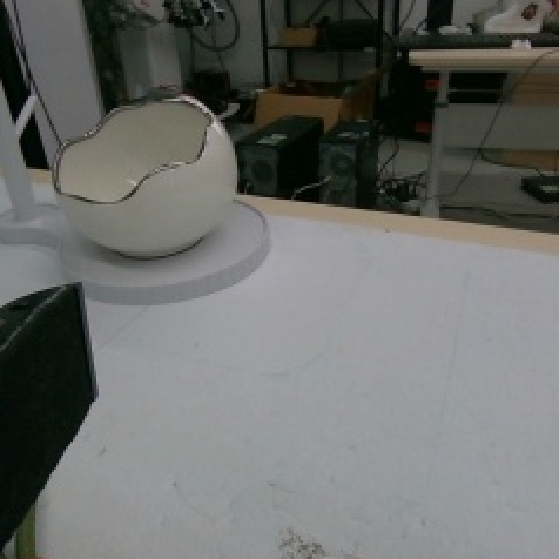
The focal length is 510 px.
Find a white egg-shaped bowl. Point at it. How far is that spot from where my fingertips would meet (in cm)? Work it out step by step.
Where the fingertips would meet: at (319, 311), depth ≈ 11.2 cm
White egg-shaped bowl: at (156, 132), depth ≈ 41.2 cm
Forward = object depth - fingertip depth = 41.2 - 11.2 = 30.0 cm
Right of the fingertips ≈ -10.8 cm
Down from the fingertips ≈ -12.6 cm
Straight-line distance = sqrt(forward^2 + right^2 + down^2) = sqrt(30.0^2 + (-10.8)^2 + (-12.6)^2) = 34.3 cm
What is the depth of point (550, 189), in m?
2.03
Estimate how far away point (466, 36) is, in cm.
137.6
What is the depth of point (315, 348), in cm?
30.4
